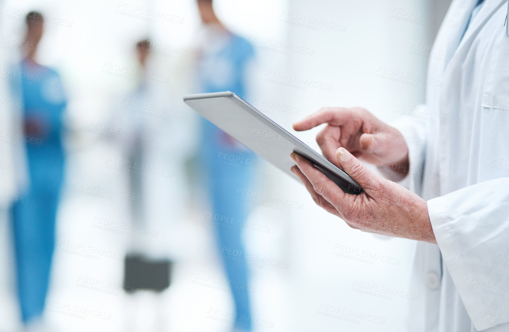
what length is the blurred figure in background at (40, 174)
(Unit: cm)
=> roughly 159 cm
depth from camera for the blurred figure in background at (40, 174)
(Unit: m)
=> roughly 2.09 m
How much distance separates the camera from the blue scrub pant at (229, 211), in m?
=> roughly 2.05 m
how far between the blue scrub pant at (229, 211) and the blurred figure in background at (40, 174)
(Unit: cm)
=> roughly 99 cm
